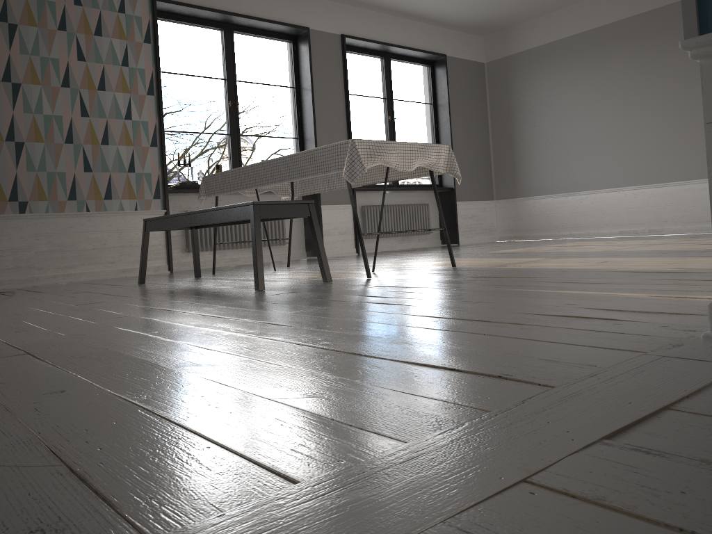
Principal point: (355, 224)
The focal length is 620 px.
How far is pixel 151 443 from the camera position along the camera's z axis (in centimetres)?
81

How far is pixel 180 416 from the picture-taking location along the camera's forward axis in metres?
0.92

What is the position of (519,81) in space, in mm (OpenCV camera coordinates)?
(2279, -2002, 8598)

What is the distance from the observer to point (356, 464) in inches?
26.9

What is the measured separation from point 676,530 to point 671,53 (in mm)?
7637

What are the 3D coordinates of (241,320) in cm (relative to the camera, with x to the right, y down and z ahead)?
(-37, 31, 200)

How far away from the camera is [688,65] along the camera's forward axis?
6873mm

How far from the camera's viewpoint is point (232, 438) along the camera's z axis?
2.64ft

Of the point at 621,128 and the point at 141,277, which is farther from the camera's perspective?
the point at 621,128

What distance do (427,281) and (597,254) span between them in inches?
70.5

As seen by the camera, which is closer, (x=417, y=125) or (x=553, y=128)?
(x=553, y=128)

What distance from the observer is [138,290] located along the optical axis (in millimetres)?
3745

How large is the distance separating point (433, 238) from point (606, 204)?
7.46 ft

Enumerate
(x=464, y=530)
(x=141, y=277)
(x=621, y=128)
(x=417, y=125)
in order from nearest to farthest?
(x=464, y=530) < (x=141, y=277) < (x=621, y=128) < (x=417, y=125)

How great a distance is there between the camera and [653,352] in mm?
1133

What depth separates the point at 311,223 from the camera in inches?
133

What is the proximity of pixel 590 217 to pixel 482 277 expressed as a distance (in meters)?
5.38

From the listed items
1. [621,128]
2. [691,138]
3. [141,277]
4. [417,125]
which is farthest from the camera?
[417,125]

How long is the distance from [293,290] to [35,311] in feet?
3.90

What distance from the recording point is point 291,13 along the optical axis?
22.6ft

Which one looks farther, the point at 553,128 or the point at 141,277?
the point at 553,128

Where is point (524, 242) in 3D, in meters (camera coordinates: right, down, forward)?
(2.13, 0.22, 7.77)

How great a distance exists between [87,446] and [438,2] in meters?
7.46
